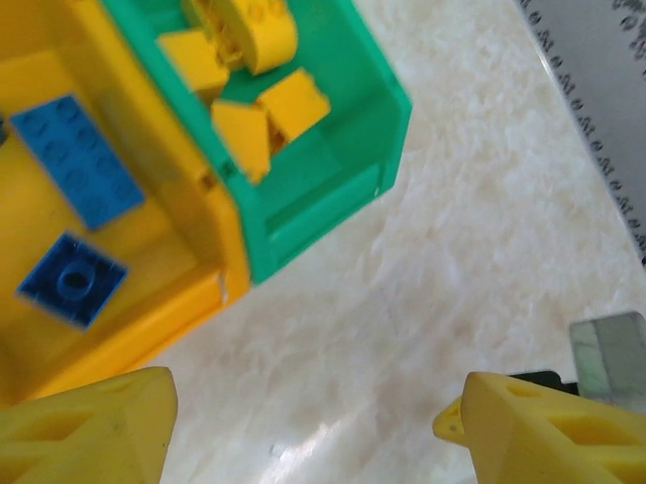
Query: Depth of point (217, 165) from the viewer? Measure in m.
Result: 0.17 m
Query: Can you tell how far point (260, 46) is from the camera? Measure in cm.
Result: 23 cm
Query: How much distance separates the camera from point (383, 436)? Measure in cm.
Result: 28 cm
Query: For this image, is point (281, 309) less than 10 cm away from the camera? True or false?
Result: false
